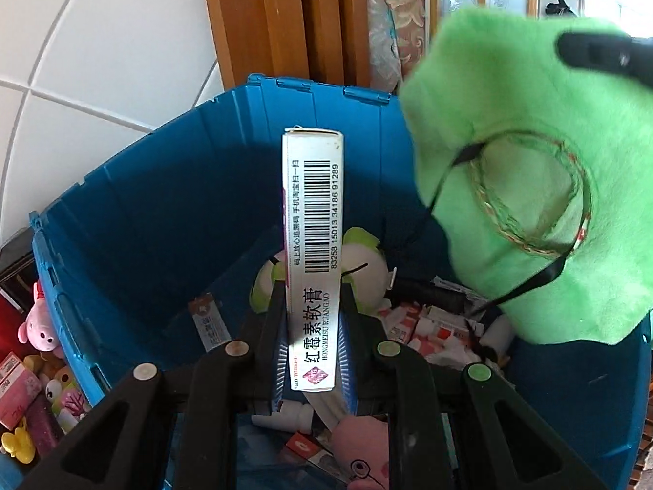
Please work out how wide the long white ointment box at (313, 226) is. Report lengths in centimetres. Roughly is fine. ~2 centimetres.
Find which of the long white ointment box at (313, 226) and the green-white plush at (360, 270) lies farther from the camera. The green-white plush.
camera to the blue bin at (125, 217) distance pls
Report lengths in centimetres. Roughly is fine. ~35 centimetres.
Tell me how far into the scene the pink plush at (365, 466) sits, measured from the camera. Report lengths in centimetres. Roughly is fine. ~20 centimetres.
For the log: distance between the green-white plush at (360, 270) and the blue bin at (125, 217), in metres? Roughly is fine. ~0.31 metres.
